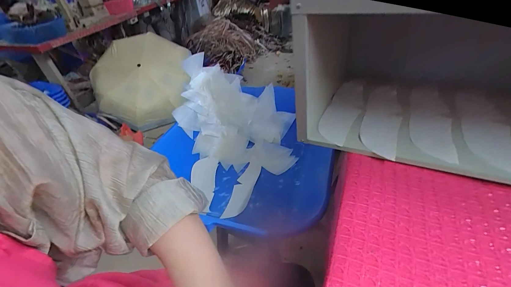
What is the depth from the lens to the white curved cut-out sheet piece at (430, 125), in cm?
42.7
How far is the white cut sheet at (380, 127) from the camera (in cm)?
45.0
